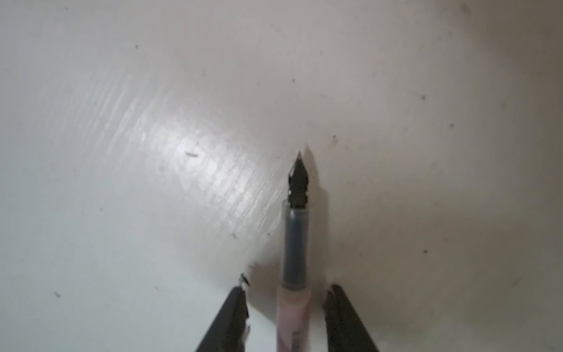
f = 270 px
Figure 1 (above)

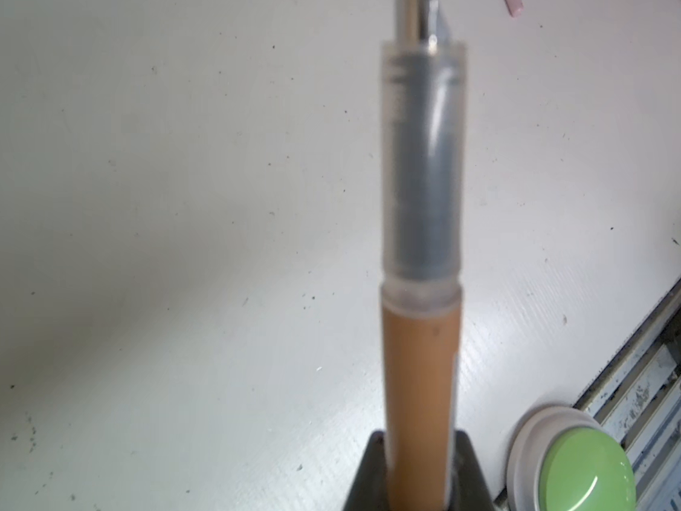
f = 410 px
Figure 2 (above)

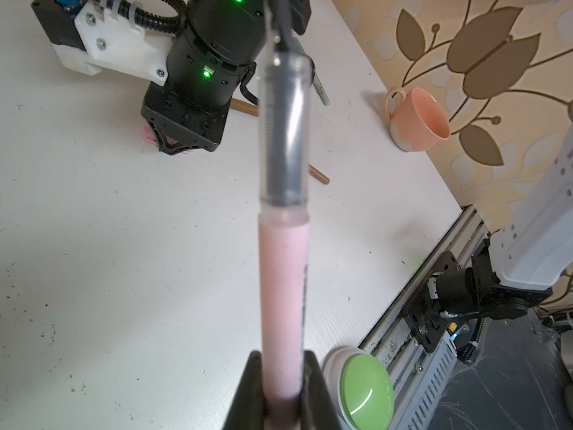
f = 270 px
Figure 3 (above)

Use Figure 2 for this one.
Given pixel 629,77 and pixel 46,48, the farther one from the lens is pixel 629,77.
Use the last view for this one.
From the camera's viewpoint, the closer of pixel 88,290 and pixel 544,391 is pixel 88,290.
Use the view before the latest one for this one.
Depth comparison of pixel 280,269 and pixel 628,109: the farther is pixel 628,109.
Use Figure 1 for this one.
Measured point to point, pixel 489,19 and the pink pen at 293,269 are 8.9 cm apart.
